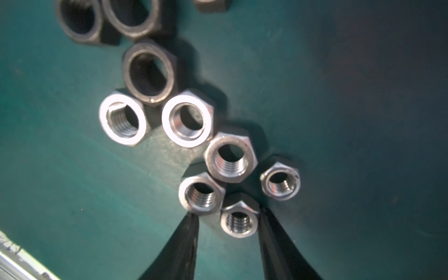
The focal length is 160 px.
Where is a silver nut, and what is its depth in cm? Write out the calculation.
Pixel: (240, 211)
Edge pixels: (237, 237), (242, 193)
Size in pixels = sqrt((242 - 237)**2 + (237 - 193)**2) = 44 px
Physical size ~ 2.4 cm
Depth = focal length * physical size / size in pixels = 160 * 2.4 / 44 = 8.7 cm
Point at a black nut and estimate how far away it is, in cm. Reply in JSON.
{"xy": [84, 24], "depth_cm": 6.9}
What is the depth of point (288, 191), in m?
0.082
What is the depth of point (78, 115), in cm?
8.7
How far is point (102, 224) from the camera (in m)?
0.108
